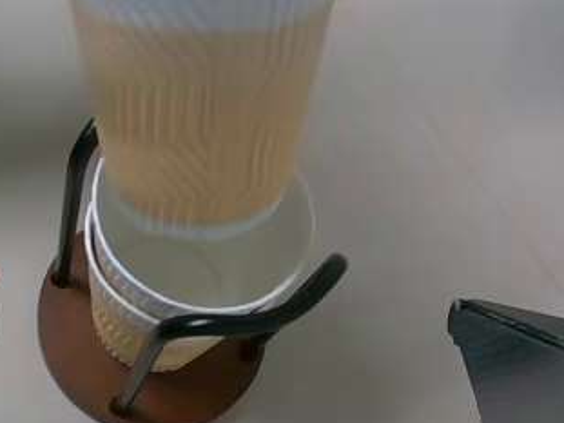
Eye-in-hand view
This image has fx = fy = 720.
closest to lens, the point at (95, 251) or the point at (91, 59) ... The point at (91, 59).
the point at (122, 44)-the point at (178, 155) closer to camera ... The point at (122, 44).
camera depth of the point at (289, 24) ... 16.4 cm.
the point at (269, 325) vs the point at (543, 387) closest ... The point at (543, 387).
